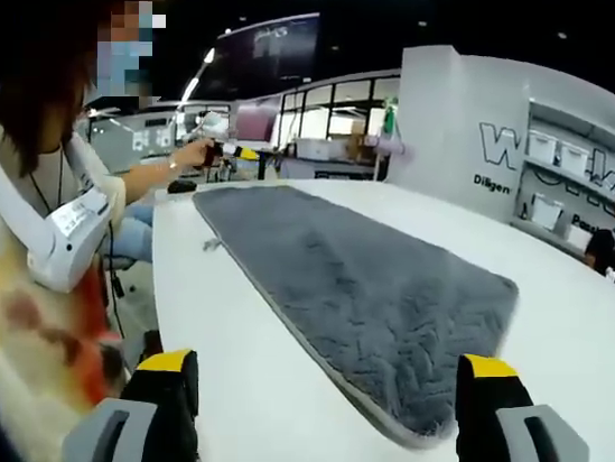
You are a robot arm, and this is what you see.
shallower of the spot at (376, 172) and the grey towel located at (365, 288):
The grey towel located at (365, 288)
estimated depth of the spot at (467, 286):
25.3 centimeters
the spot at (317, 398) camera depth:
12.6 centimeters
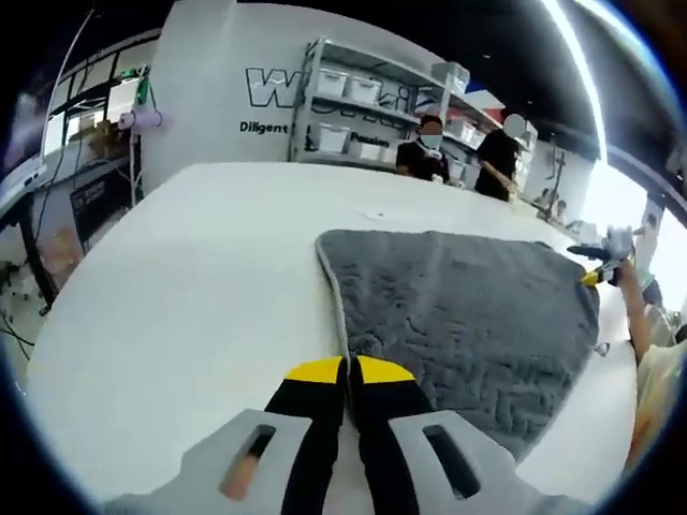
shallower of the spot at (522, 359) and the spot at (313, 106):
The spot at (522, 359)
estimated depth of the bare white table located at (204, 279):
17.7 centimeters
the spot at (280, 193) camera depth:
44.0 centimeters
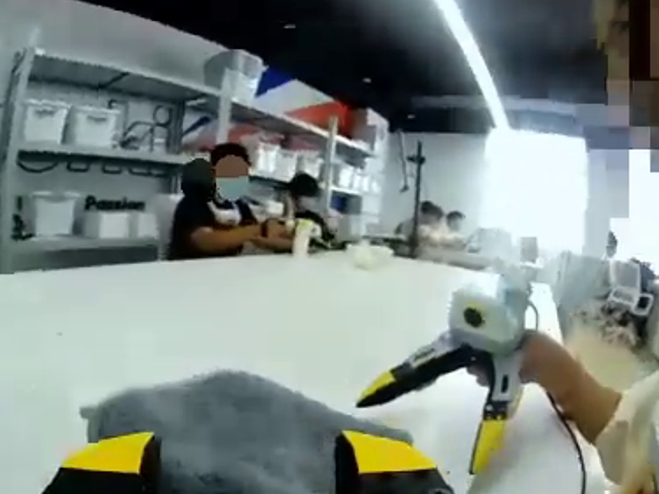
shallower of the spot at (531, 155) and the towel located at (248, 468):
The towel located at (248, 468)
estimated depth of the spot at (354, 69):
418.5 centimeters
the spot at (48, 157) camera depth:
202.3 centimeters
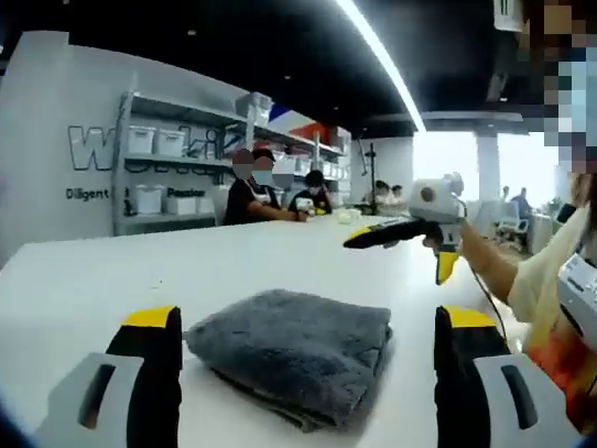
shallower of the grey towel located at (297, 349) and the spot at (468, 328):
The spot at (468, 328)
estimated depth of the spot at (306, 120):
473.9 centimeters
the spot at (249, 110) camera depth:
254.9 centimeters
